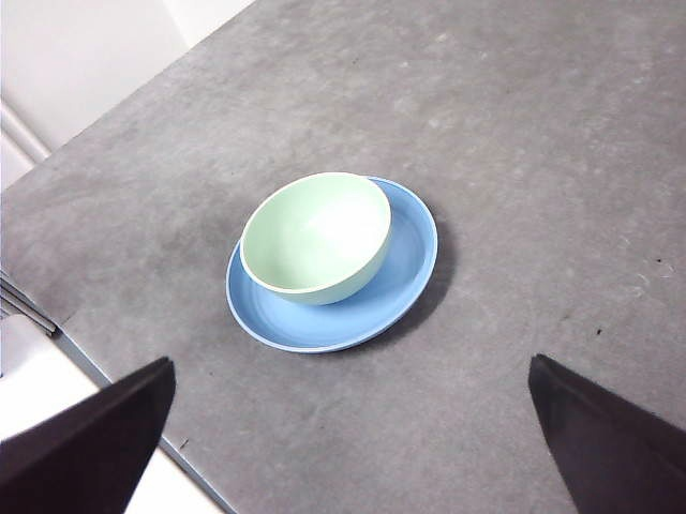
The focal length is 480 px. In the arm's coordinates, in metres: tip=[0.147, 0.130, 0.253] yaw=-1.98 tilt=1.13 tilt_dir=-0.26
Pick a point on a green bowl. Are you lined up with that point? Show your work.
Green bowl: pixel (315, 235)
Spot straight below the gripper: below the picture
Offset right in the picture ~ -0.101 m
Offset up in the picture ~ 0.272 m
Picture right, in the arm's axes = (cos(yaw), sin(yaw)) = (cos(-1.98), sin(-1.98)) = (-0.398, -0.917)
Picture up, in the arm's axes = (-sin(yaw), cos(yaw)) = (0.917, -0.398)
Move = offset right * picture right + offset up * picture up = -0.101 * (-0.398, -0.917) + 0.272 * (0.917, -0.398) = (0.290, -0.016) m
New position = tip + move = (0.147, 0.130) + (0.290, -0.016) = (0.437, 0.114) m
Distance to move = sqrt(0.290**2 + (-0.016)**2) = 0.290 m
Lined up (within 0.02 m)? 0.290 >= 0.02, so no
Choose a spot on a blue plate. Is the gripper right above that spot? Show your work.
Blue plate: pixel (413, 251)
Spot straight below the gripper: below the picture
Offset right in the picture ~ -0.009 m
Offset up in the picture ~ 0.238 m
Picture right, in the arm's axes = (cos(yaw), sin(yaw)) = (cos(-1.98), sin(-1.98)) = (-0.398, -0.917)
Picture up, in the arm's axes = (-sin(yaw), cos(yaw)) = (0.917, -0.398)
Move = offset right * picture right + offset up * picture up = -0.009 * (-0.398, -0.917) + 0.238 * (0.917, -0.398) = (0.222, -0.086) m
New position = tip + move = (0.147, 0.130) + (0.222, -0.086) = (0.369, 0.044) m
Distance to move = sqrt(0.222**2 + (-0.086)**2) = 0.238 m
Lined up (within 0.02 m)? 0.238 >= 0.02, so no
